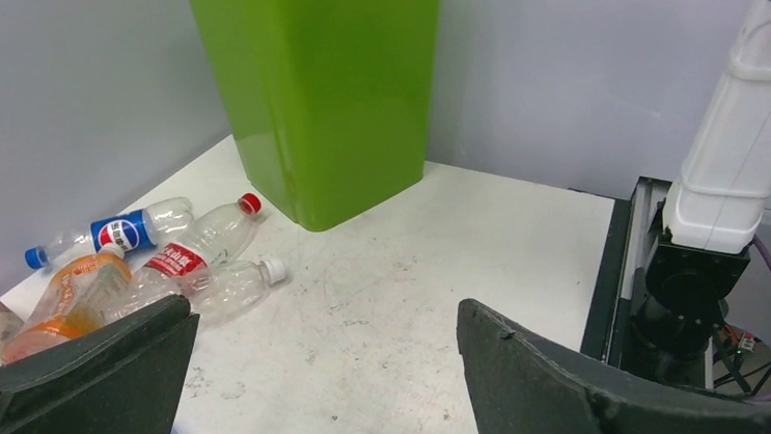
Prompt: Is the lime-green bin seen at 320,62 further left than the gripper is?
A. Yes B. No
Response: A.

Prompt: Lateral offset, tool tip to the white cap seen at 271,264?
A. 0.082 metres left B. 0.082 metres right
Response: A.

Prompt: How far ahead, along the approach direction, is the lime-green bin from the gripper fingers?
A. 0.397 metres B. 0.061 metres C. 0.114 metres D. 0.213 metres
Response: A.

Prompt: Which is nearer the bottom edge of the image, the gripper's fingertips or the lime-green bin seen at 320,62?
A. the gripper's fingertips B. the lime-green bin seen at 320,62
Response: A.

